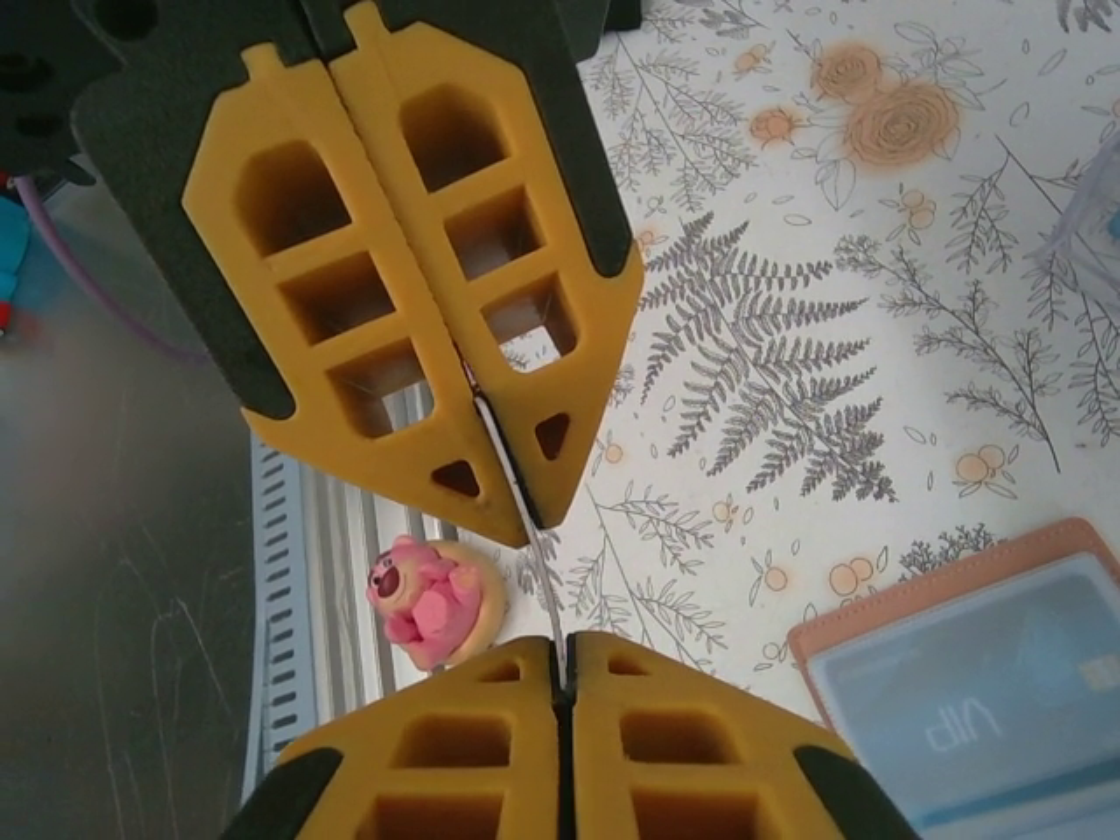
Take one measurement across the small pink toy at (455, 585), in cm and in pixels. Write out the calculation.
Actual size ~ 5.6 cm
Opposite edges: (382, 623), (496, 565)
Apparent size = sqrt((496 - 382)**2 + (623 - 565)**2) = 128 px
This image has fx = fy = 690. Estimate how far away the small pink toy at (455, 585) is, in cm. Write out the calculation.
Depth = focal length * actual size / apparent size = 690 * 5.6 / 128 = 30.2 cm
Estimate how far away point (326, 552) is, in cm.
37.5
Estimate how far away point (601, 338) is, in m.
0.087
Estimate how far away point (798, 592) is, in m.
0.258
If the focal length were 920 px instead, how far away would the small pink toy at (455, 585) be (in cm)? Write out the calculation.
Depth = focal length * actual size / apparent size = 920 * 5.6 / 128 = 40.2 cm
